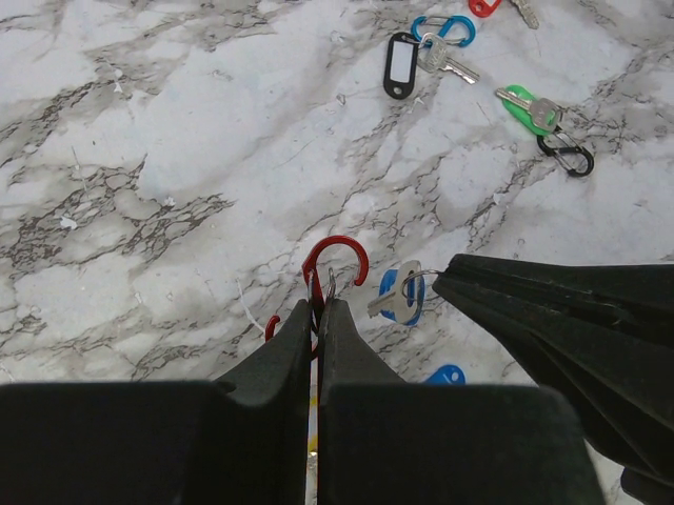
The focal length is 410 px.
> Am I right that the green-tagged key near (518, 100) is closer to the camera than the red S-shaped clip near (339, 258), or not?
No
> How far away from the viewer does the blue clip near (444, 25) sit? Reply in plain English.
Depth: 0.303 metres.
> Say which is nearer to the lens: pixel (511, 270) or pixel (476, 177). Reply in plain English.
Pixel (511, 270) is nearer.
> In this picture, how far from the camera is the black-tagged key near (400, 65)? Reply in plain English.
Somewhere near 0.291 metres.
> What is the depth value of pixel (425, 348)? Reply in plain English.
Estimated at 0.277 metres.
